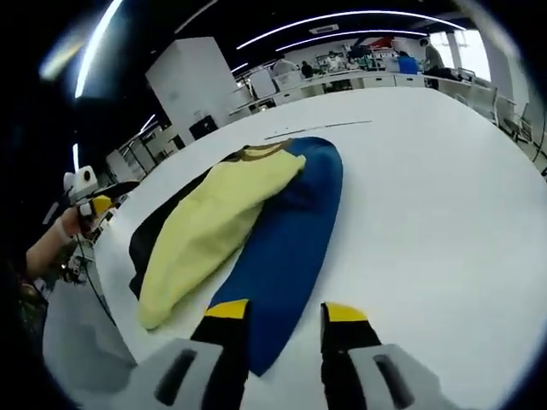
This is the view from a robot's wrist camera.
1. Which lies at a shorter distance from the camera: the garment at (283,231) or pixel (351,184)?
The garment at (283,231) is nearer.
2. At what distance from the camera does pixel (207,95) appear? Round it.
Somewhere near 208 cm.
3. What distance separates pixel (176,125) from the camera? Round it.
It's 245 cm away.
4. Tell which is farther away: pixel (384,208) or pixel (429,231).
My answer is pixel (384,208).
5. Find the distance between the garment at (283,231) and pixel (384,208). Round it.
It comes to 11 cm.
